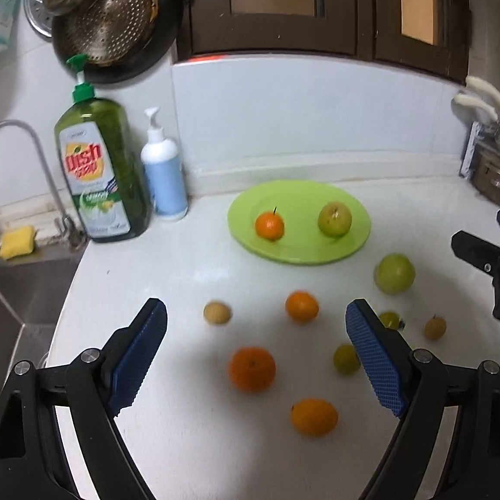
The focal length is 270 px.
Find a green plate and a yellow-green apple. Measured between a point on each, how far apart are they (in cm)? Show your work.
Green plate: pixel (246, 205), depth ≈ 43.3 cm
Yellow-green apple: pixel (334, 218), depth ≈ 35.3 cm
Difference across the image ≈ 12.6 cm
Depth difference = 43.3 − 35.3 = 8.0 cm
Straight-line distance = √(difference across the image² + depth difference²) = √(12.6² + 8.0²) = 14.9 cm
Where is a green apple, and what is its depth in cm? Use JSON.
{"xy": [394, 272], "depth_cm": 27.0}
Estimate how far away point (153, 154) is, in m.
0.36
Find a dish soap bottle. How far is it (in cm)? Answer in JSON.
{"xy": [100, 171], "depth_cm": 31.5}
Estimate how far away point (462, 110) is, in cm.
48.1
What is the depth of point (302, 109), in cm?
44.6
